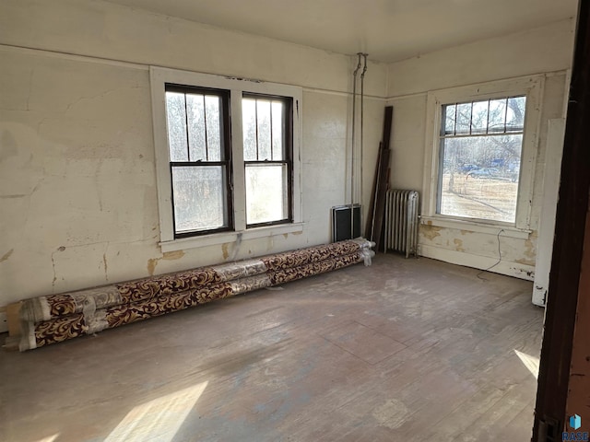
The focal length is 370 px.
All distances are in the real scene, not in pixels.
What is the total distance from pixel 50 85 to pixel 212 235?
209 centimetres

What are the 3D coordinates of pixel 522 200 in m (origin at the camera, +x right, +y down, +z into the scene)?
(2.75, -0.25, 4.52)

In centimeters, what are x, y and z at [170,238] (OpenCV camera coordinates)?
(-135, 19, 404)

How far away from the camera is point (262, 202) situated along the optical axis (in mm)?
4840

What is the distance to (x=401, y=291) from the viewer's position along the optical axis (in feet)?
14.1

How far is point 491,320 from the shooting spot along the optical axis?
3.52 metres

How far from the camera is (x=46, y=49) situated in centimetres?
319

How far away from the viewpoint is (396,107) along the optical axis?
5777mm

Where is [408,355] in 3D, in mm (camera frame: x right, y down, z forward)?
(886, 1051, 2908)

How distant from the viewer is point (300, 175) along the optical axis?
5039 mm

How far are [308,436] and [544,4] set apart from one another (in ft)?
14.0

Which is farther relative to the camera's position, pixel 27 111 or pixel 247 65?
pixel 247 65

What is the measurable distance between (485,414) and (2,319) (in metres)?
3.84

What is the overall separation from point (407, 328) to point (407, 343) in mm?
283

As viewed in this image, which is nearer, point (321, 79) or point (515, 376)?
point (515, 376)

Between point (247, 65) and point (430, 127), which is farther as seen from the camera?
point (430, 127)

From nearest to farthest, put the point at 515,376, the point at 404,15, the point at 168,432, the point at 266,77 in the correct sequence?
the point at 168,432, the point at 515,376, the point at 404,15, the point at 266,77

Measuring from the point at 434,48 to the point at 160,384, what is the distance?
507 centimetres

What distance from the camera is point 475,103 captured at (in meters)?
4.89

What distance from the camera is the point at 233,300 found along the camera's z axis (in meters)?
4.09

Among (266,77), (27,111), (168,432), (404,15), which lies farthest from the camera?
(266,77)

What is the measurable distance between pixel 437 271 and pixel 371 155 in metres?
2.04

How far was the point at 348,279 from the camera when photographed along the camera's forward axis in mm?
4730
